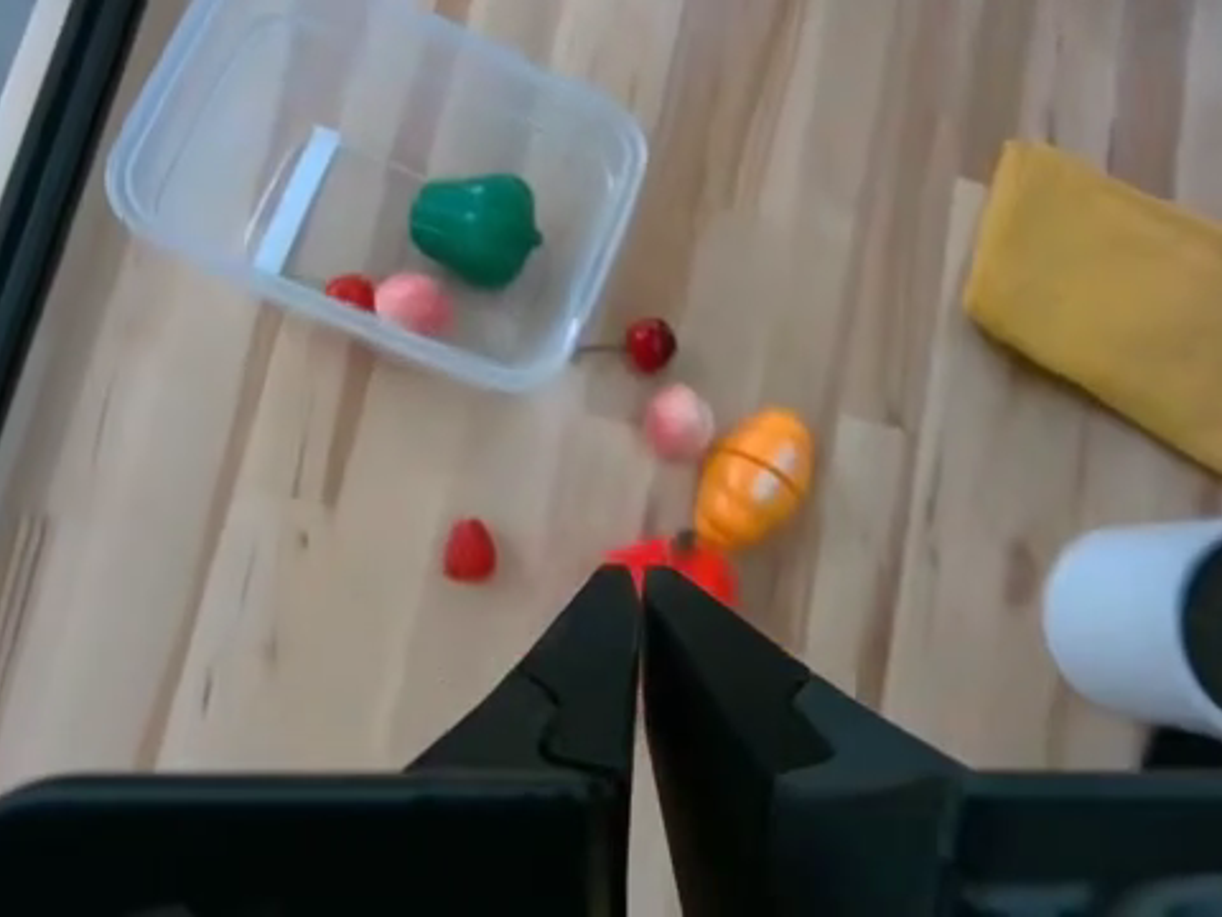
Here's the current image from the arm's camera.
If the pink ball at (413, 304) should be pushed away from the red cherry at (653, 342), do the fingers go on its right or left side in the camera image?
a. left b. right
b
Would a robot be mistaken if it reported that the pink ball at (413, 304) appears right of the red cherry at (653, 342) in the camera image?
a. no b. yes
b
